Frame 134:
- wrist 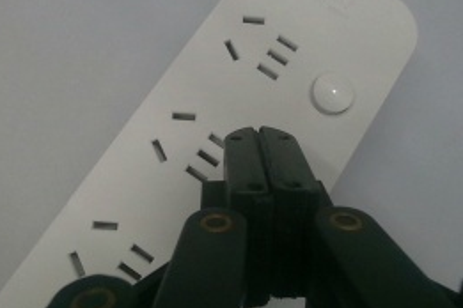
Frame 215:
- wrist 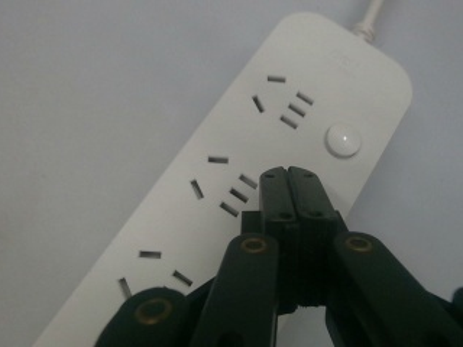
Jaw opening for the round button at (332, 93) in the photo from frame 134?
around 0.5 inches

